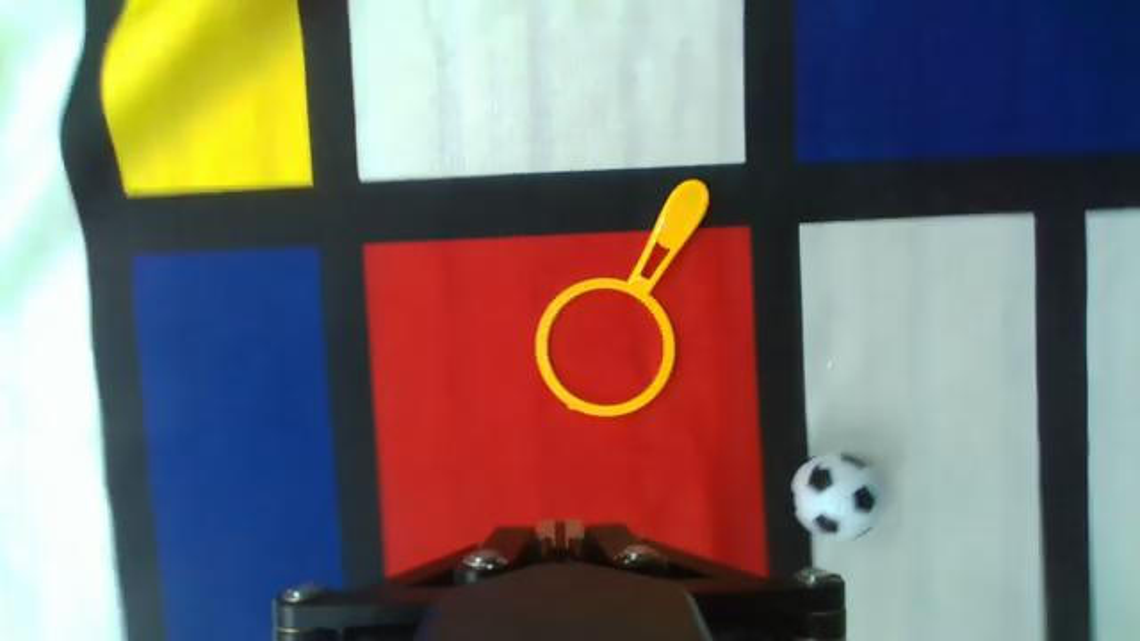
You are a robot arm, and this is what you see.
> how wide the tiny black-and-white ball seen at (832, 481) is?
~3 centimetres
